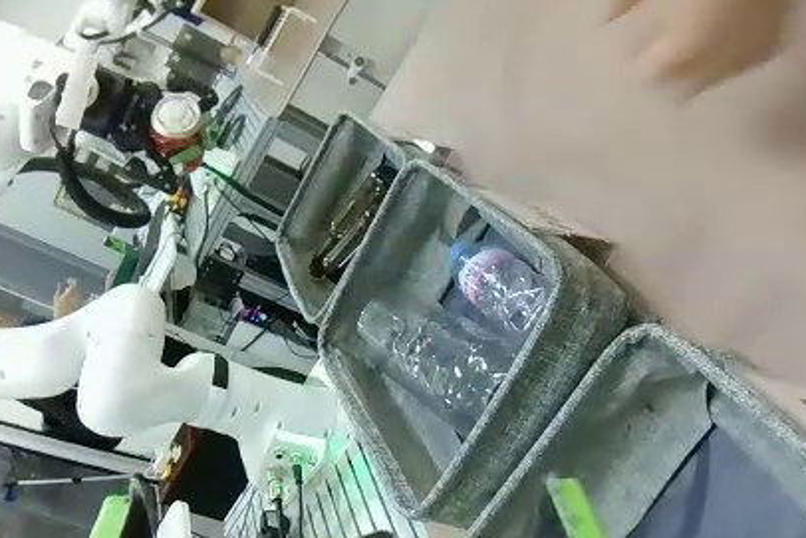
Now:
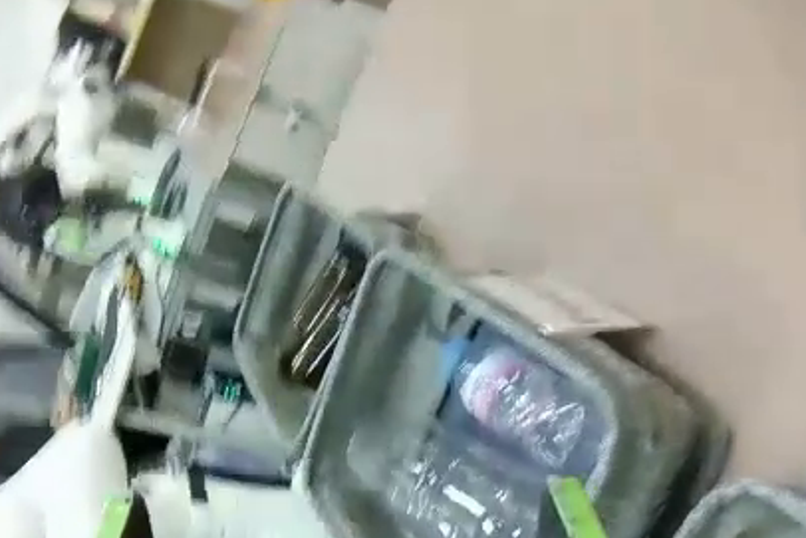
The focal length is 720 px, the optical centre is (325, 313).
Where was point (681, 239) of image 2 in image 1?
[645, 178]
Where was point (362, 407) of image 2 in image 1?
[377, 289]
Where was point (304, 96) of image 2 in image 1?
[367, 52]
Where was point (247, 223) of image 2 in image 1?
[295, 163]
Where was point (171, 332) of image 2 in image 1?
[210, 250]
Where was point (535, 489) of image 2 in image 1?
[505, 362]
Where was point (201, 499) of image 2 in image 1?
[220, 385]
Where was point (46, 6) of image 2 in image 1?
out of view
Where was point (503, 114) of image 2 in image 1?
[530, 74]
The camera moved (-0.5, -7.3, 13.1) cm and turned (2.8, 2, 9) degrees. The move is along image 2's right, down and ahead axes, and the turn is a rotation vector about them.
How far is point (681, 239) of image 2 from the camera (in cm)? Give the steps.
Match in image 1: (645, 178)
Lens distortion: too large to triangulate
Estimated depth ≈ 42.0 cm
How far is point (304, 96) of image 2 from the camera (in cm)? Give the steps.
Match in image 1: (367, 52)
Lens distortion: too large to triangulate
Estimated depth ≈ 214.9 cm
